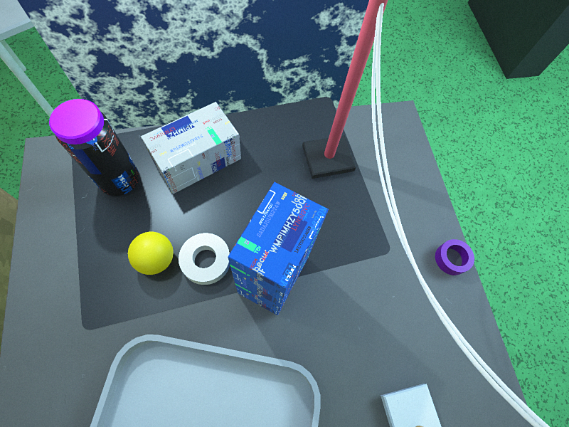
please estimate depth for the ball @ (x=150, y=252)
Give it in metres. Reply in plain English. Answer: It's roughly 0.465 m from the lens.
please estimate depth for the jar @ (x=94, y=146)
Give it in metres. Reply in plain English. Answer: It's roughly 0.436 m from the lens.
please estimate depth for point (x=554, y=9)
Give it in metres. Reply in plain English. Answer: It's roughly 1.441 m from the lens.
please estimate depth for point (x=351, y=16)
Give it in metres. Reply in plain English. Answer: It's roughly 0.778 m from the lens.
please estimate depth for point (x=292, y=363)
Give it in metres. Reply in plain English. Answer: It's roughly 0.452 m from the lens.
please estimate depth for point (x=370, y=176)
Give it in metres. Reply in plain English. Answer: It's roughly 0.593 m from the lens.
What's the distance to point (x=8, y=335) from the camera position? Give it in metres. Reply in plain English. Answer: Estimated at 0.469 m.
Which sits further from the lens, point (x=436, y=104) or point (x=419, y=406)? Reply in plain English. Answer: Point (x=436, y=104), by depth.
